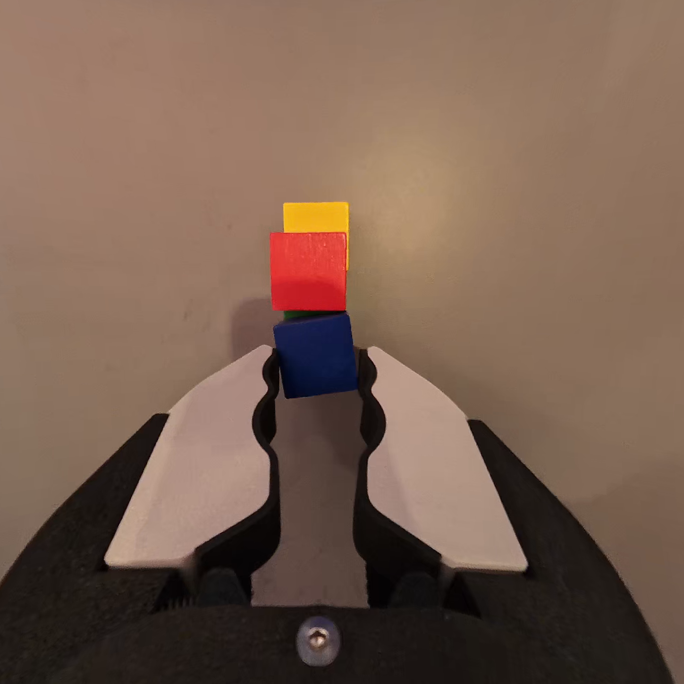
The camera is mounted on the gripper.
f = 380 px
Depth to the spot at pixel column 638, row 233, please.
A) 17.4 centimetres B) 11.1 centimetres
A
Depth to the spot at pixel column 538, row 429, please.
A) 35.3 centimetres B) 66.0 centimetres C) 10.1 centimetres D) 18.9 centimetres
D
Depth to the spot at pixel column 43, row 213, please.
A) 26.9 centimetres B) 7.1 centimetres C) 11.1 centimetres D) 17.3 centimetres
D
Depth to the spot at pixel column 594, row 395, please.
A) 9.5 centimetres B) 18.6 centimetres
B
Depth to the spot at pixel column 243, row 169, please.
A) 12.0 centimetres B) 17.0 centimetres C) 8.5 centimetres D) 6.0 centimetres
B
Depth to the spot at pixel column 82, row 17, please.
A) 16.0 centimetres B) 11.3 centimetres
A
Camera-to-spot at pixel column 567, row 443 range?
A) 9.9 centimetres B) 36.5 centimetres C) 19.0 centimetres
C
